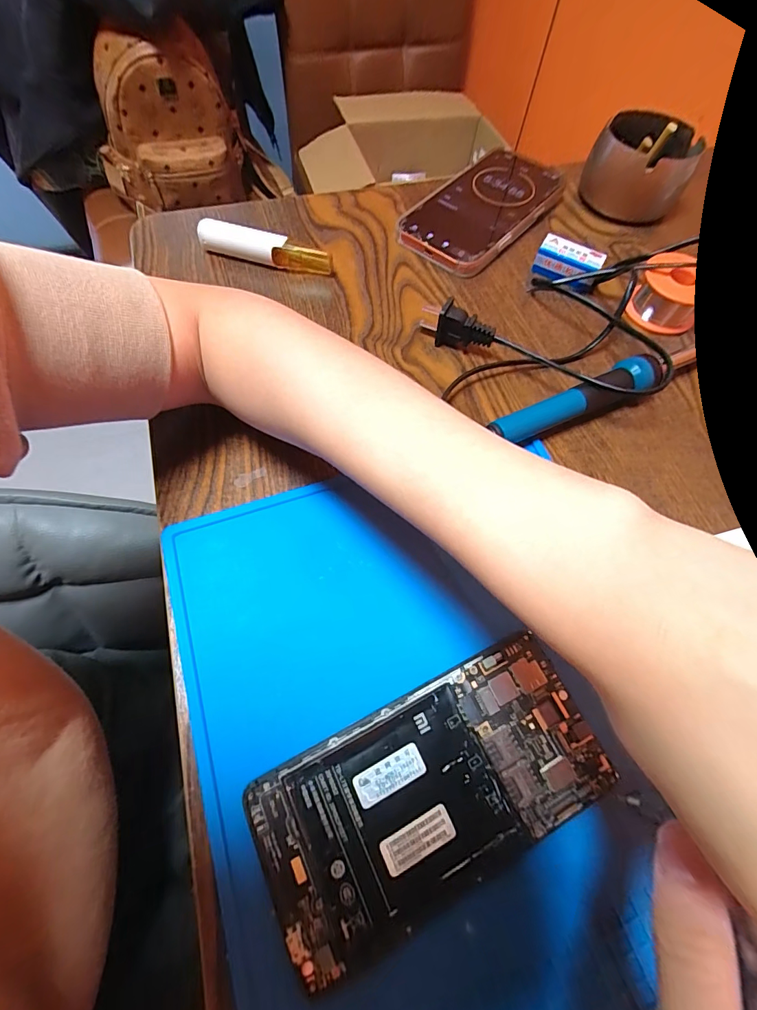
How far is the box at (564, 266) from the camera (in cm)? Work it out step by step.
Edge pixels: (539, 246), (600, 270)
Physical size across the view ~ 5.2 cm
Apparent size = sqrt((600 - 539)**2 + (270 - 246)**2) = 66 px
Focal length ~ 420 px
Depth = focal length * physical size / apparent size = 420 * 5.2 / 66 = 33.1 cm
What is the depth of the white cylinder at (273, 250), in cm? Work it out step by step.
Edge pixels: (196, 232), (333, 265)
Physical size across the view ~ 10.9 cm
Apparent size = sqrt((333 - 196)**2 + (265 - 232)**2) = 141 px
Depth = focal length * physical size / apparent size = 420 * 10.9 / 141 = 32.5 cm
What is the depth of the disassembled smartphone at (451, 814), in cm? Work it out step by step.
Edge pixels: (271, 903), (583, 716)
Physical size across the view ~ 15.5 cm
Apparent size = sqrt((583 - 271)**2 + (903 - 716)**2) = 364 px
Depth = focal length * physical size / apparent size = 420 * 15.5 / 364 = 17.9 cm
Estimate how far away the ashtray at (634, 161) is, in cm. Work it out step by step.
Edge pixels: (665, 114), (611, 221)
Physical size across the view ~ 10.8 cm
Apparent size = sqrt((665 - 611)**2 + (221 - 114)**2) = 120 px
Depth = focal length * physical size / apparent size = 420 * 10.8 / 120 = 37.8 cm
